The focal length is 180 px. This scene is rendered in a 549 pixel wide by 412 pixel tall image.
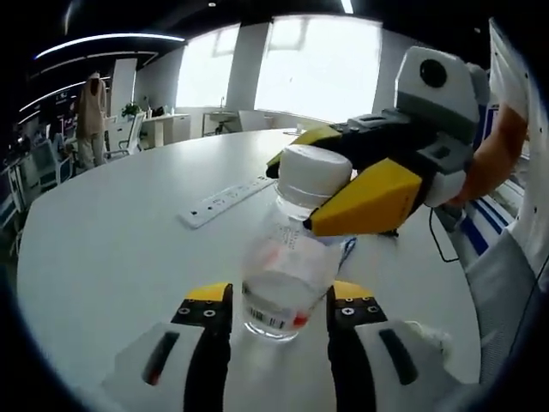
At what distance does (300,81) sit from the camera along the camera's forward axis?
215.6cm

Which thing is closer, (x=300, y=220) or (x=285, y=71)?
(x=300, y=220)

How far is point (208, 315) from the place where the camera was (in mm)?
70

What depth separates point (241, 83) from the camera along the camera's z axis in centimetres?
248.5

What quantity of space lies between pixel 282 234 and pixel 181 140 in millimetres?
3429

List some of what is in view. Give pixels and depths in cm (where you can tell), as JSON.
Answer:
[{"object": "clear plastic bottle", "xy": [287, 275]}, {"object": "white power strip", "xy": [225, 201], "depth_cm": 35.7}, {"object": "white cap", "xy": [314, 174], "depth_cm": 6.9}, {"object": "large white table", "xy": [103, 257]}]

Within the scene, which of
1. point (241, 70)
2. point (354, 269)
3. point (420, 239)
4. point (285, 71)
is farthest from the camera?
point (241, 70)

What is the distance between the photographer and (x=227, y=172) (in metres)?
0.492

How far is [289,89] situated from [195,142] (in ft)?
6.929

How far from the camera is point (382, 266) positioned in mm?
255

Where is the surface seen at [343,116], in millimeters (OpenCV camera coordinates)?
(862, -1186, 2115)

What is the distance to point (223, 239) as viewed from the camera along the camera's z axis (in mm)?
264

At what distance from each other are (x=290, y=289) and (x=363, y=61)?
2729 mm

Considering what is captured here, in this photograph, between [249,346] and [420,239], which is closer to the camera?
[249,346]

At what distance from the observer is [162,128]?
2.667 m

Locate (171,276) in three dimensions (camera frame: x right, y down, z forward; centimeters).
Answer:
(-13.5, 9.0, 18.3)

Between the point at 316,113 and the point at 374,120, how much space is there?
2.519 m

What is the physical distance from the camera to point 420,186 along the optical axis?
59mm
